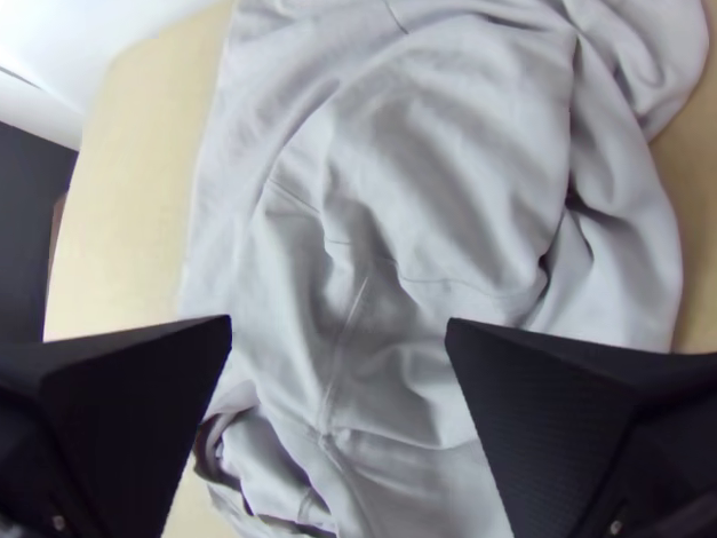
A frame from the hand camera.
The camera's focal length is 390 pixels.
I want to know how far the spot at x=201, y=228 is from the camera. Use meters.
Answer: 0.317
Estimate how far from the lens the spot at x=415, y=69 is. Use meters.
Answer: 0.239
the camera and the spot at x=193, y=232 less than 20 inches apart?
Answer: Yep
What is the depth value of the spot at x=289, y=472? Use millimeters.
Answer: 226
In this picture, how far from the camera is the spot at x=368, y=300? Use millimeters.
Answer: 233
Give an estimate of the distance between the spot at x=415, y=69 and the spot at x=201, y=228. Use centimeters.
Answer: 21.6
